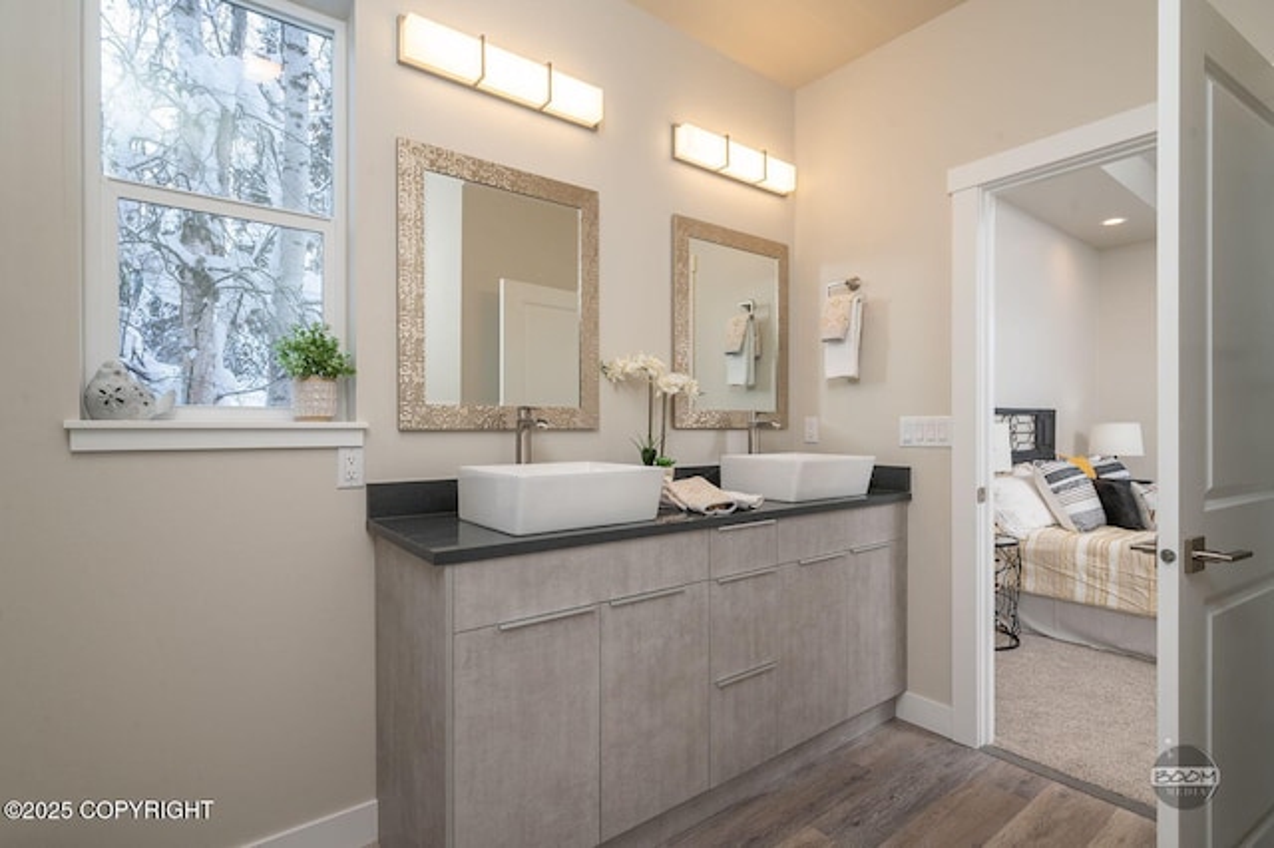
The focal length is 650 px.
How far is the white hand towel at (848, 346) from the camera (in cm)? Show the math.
Edge pixels: (855, 296), (849, 381)
Physical size ≈ 35.8 cm
Size in pixels = √((855 - 849)² + (381 - 296)²) = 85 px
Depth = focal length · physical size / size in pixels = 650 · 35.8 / 85 = 273.8 cm
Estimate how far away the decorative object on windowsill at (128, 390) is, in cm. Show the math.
Edge pixels: (83, 395), (175, 395)
Physical size ≈ 21.7 cm
Size in pixels = 175 - 83 = 92 px
Depth = focal length · physical size / size in pixels = 650 · 21.7 / 92 = 153.3 cm
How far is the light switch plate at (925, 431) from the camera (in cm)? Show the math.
Edge pixels: (898, 431), (952, 431)
Physical size ≈ 20.8 cm
Size in pixels = 952 - 898 = 54 px
Depth = focal length · physical size / size in pixels = 650 · 20.8 / 54 = 250.4 cm
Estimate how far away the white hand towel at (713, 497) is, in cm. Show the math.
Edge pixels: (663, 485), (761, 506)
Physical size ≈ 31.9 cm
Size in pixels = √((761 - 663)² + (506 - 485)²) = 100 px
Depth = focal length · physical size / size in pixels = 650 · 31.9 / 100 = 207.3 cm
